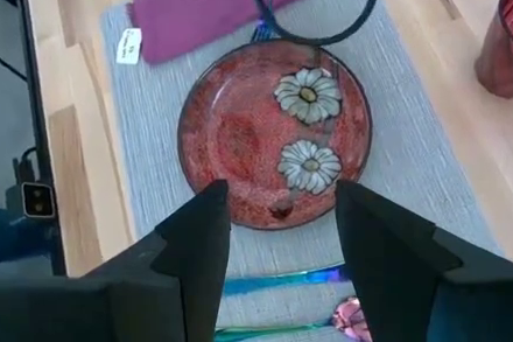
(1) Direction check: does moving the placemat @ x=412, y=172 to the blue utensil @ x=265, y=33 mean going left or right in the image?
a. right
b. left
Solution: b.
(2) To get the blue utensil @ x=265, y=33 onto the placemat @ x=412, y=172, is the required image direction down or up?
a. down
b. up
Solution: a.
